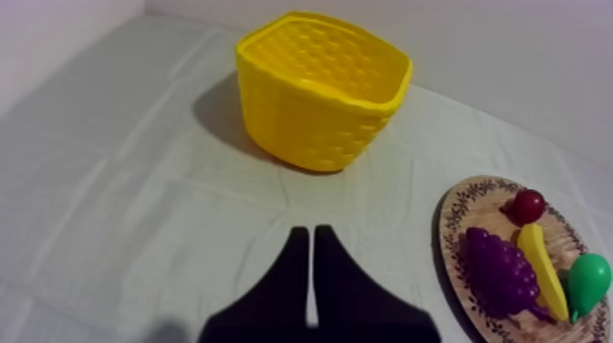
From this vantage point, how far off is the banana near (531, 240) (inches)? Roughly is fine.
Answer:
Roughly 15 inches.
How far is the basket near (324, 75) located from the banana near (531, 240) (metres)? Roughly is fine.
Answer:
Roughly 0.39 metres.
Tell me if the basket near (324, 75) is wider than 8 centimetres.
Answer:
Yes.
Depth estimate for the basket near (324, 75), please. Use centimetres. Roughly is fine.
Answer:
Roughly 54 centimetres.
